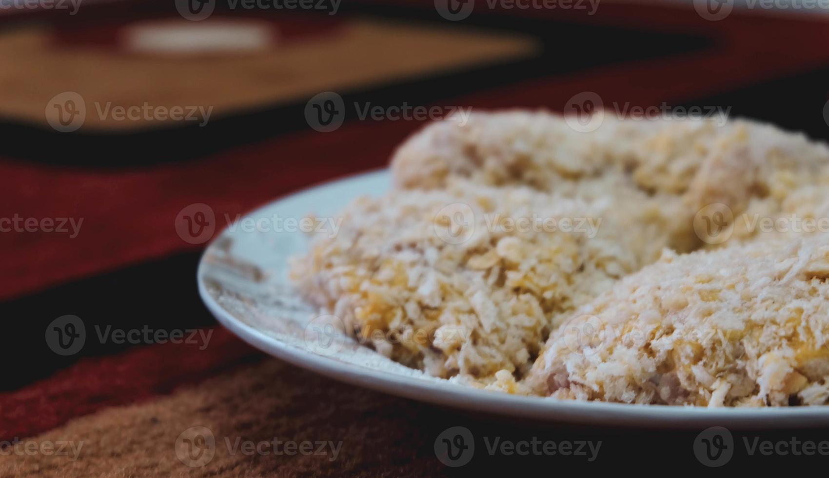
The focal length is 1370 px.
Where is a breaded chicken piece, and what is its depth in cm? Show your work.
Position in the image: (473, 269)
Opposite edges: (304, 293), (665, 240)
Apparent size = sqrt((665 - 304)**2 + (293 - 240)**2) = 365 px
Actual size ~ 8.5 cm
Distance from the camera = focal length * actual size / apparent size = 1370 * 8.5 / 365 = 31.9 cm
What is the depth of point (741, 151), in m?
0.349
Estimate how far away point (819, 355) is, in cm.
27.7
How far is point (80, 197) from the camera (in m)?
0.427
